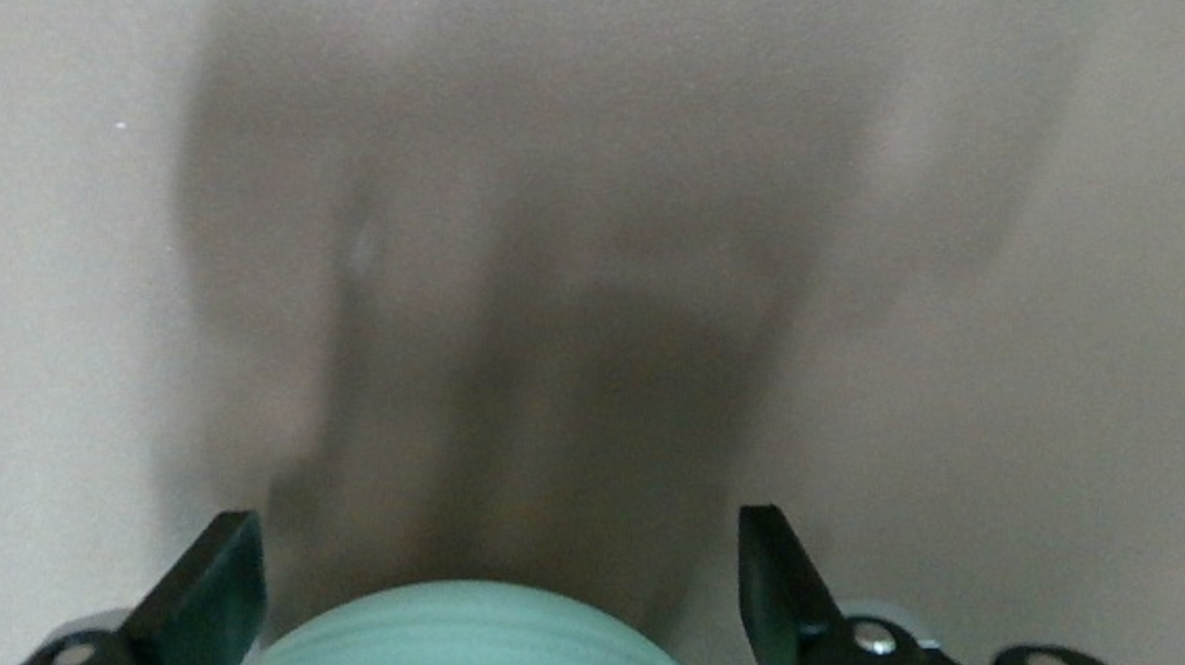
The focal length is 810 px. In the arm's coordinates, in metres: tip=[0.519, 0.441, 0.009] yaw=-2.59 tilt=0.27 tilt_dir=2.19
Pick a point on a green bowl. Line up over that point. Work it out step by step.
Green bowl: pixel (493, 661)
Spot straight below the gripper: (505, 517)
Gap right in the image: about -0.002 m
Gap up in the image: about -0.003 m
Image right, in the arm's axes = (cos(yaw), sin(yaw)) = (cos(-2.59), sin(-2.59)) = (-0.852, -0.524)
Image up, in the arm's axes = (-sin(yaw), cos(yaw)) = (0.524, -0.852)
Move = gap right * image right + gap up * image up = -0.002 * (-0.852, -0.524) + (-0.003) * (0.524, -0.852) = (0.000, 0.004) m
Target = tip + move = (0.519, 0.441) + (0.000, 0.004) = (0.519, 0.445) m
Distance to move = sqrt(0.000^2 + 0.004^2) = 0.004 m
Lined up to begin with (within 0.02 m)? 0.004 < 0.02, so yes
